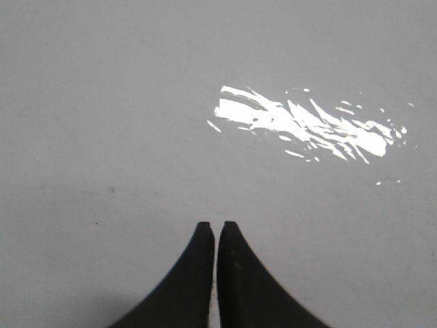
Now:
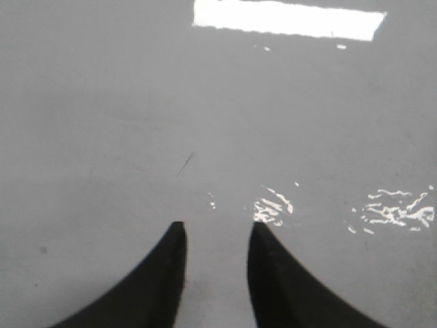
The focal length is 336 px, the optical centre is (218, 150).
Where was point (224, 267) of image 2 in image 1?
[282, 249]
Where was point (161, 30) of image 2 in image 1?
[247, 26]
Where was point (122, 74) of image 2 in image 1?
[209, 53]
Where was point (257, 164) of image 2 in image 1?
[322, 152]
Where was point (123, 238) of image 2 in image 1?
[184, 199]
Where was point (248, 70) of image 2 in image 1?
[320, 69]
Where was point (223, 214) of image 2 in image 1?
[286, 193]
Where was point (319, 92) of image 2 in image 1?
[383, 99]
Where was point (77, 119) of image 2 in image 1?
[163, 82]
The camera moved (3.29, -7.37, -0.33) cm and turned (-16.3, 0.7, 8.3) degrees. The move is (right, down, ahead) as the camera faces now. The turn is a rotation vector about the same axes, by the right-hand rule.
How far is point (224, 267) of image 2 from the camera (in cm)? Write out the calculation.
Same point in image 1: (282, 249)
Lens distortion: small
Without the rotation = (282, 249) rotated by (16.3, -0.7, -8.3) degrees = (282, 141)
Parallax in y = 141 - 267 = -126 px
Pixels from centre = 141 - 150 = -9 px
Depth = (focal length * move down - pixels from centre * move ahead) / parallax = (336 * (-7.37) - (-9) * (-0.33)) / (-126) = (-2476.32 - 2.97) / (-126) = -2479.29 / (-126) = 19.7 cm
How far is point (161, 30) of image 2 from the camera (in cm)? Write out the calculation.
Same point in image 1: (247, 26)
Lens distortion: small
Without the rotation = (247, 26) rotated by (16.3, -0.7, -8.3) degrees = (218, -102)
Parallax in y = -102 - 30 = -132 px
Pixels from centre = -102 - 150 = -252 px
Depth = (focal length * move down - pixels from centre * move ahead) / parallax = (336 * (-7.37) - (-252) * (-0.33)) / (-132) = (-2476.32 - 83.16) / (-132) = -2559.48 / (-132) = 19.4 cm
